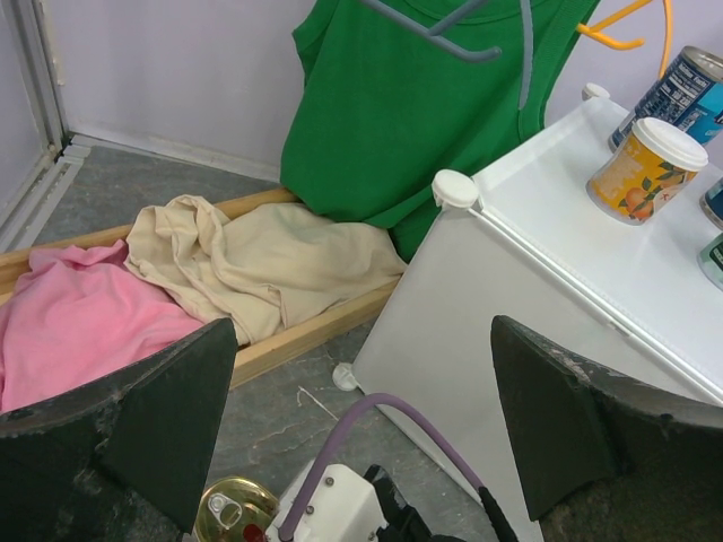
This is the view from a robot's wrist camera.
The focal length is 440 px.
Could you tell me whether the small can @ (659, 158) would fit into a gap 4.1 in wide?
yes
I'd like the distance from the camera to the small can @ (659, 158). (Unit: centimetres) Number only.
36.0
